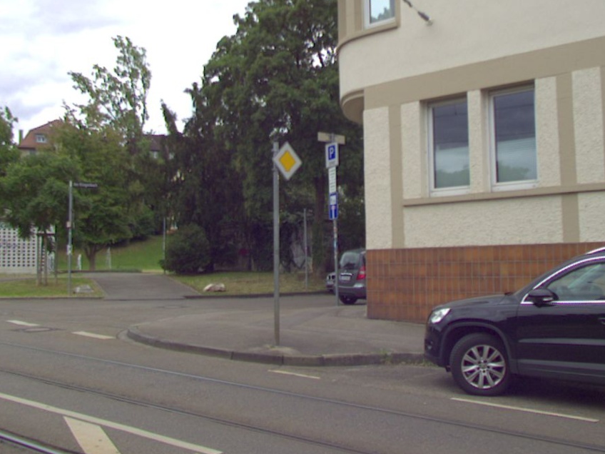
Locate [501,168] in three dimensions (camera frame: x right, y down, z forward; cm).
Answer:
(337, -96, 1222)

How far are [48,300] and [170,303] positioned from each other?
4083mm

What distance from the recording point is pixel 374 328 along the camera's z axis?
12.3 m

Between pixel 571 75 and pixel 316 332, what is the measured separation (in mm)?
5690

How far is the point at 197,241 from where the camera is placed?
3162cm

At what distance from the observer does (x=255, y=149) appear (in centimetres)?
2827

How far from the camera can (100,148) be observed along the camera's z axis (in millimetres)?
44487

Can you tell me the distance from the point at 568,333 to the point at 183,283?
2346 centimetres

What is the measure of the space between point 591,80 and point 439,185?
120 inches

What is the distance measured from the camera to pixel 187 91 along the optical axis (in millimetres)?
35776

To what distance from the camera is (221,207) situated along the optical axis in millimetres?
34007

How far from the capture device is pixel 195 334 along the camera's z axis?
11.8 metres

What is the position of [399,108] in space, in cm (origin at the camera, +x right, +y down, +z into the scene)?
(176, -211, 1309)

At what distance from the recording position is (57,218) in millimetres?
25814

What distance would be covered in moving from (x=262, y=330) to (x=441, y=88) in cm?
517

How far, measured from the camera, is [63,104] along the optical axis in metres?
46.1

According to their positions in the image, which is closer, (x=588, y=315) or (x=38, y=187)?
(x=588, y=315)

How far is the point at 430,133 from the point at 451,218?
64.1 inches

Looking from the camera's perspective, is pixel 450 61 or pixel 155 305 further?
pixel 155 305

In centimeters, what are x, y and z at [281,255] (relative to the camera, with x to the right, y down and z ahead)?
(-102, 128, 3311)

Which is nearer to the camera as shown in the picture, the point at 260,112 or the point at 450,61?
the point at 450,61

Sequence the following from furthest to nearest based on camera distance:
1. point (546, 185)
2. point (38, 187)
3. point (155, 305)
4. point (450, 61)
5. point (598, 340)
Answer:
point (38, 187), point (155, 305), point (450, 61), point (546, 185), point (598, 340)

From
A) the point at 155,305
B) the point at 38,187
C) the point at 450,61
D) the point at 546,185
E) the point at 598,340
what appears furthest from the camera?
the point at 38,187
